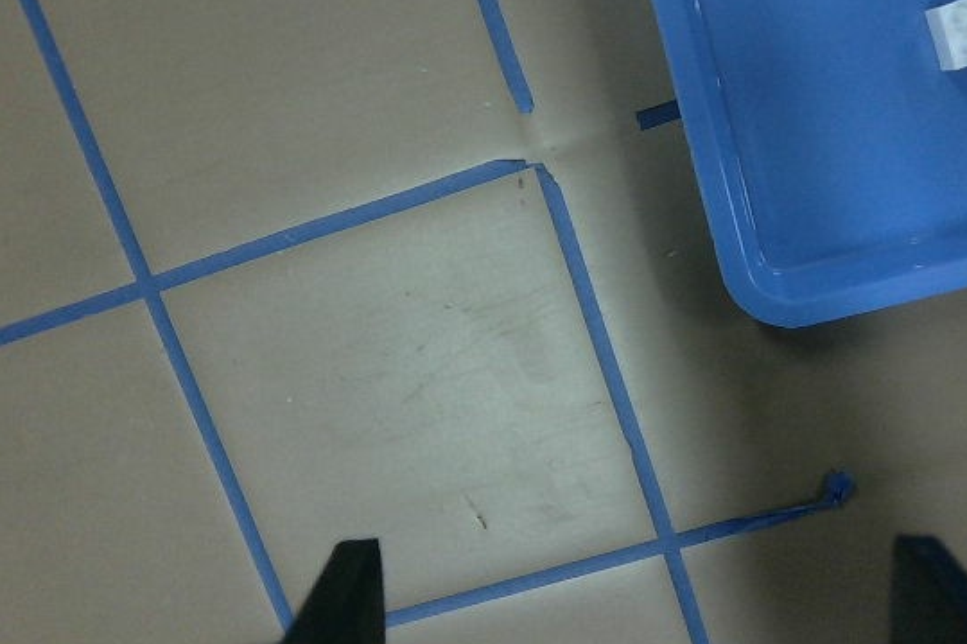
To line the gripper up with the tray seen at (842,173), it should move 12.8 cm to the right and 6.4 cm up.
From the lens, the tray seen at (842,173) is about 44.7 cm away.
